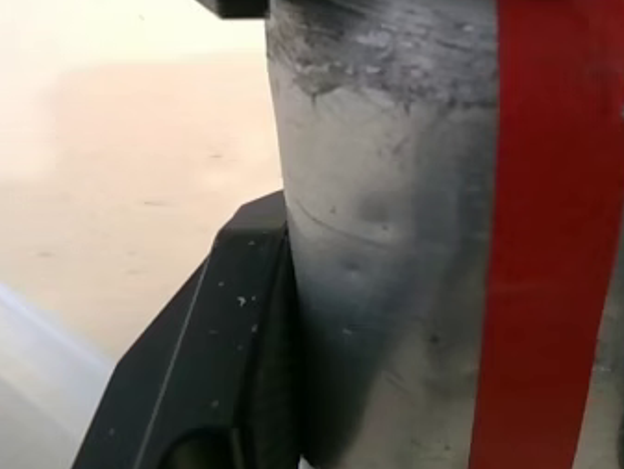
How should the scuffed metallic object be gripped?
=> Grip it firmly but gently around its curved sides, so it doesn't slip or get dented.
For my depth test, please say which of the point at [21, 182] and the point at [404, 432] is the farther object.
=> The point at [21, 182] lies farther out.
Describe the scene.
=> A scuffed, silvery object with a curved side and a red vertical stripe fills much of the right side of the view. A black gripper part is beside it on the left, with a pale, light-brown surface behind.
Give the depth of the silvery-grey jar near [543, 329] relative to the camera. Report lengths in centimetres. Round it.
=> The camera is 6 cm from the silvery-grey jar near [543, 329].
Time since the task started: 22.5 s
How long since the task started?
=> 22.5 seconds
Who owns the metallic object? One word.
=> Unknown
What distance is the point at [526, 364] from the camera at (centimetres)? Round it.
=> About 6 cm from the camera.
